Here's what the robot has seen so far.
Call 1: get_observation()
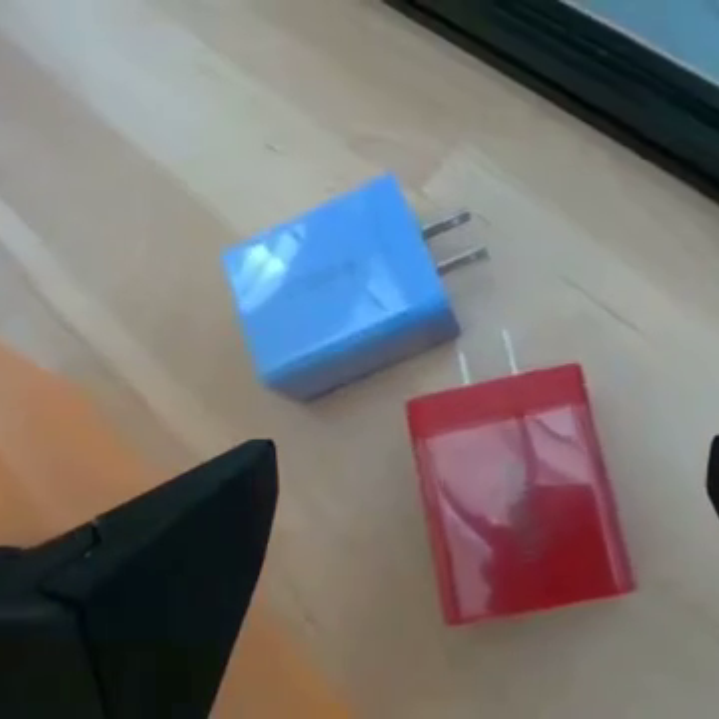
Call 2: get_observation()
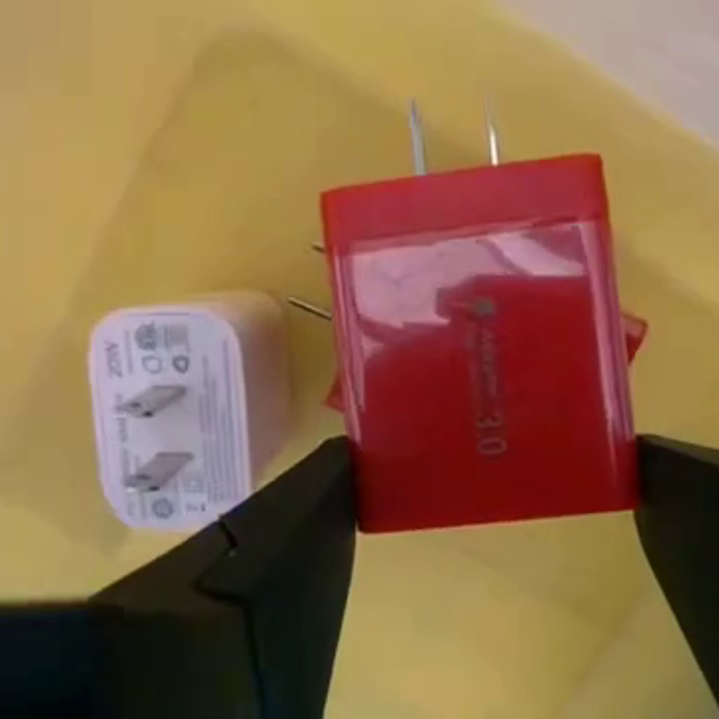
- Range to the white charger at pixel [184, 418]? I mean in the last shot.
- From where the picture was taken, the white charger at pixel [184, 418] is about 11.6 cm away.
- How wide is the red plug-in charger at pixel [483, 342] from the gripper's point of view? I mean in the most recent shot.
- To fit around the red plug-in charger at pixel [483, 342], the fingers should spread 4.3 cm.
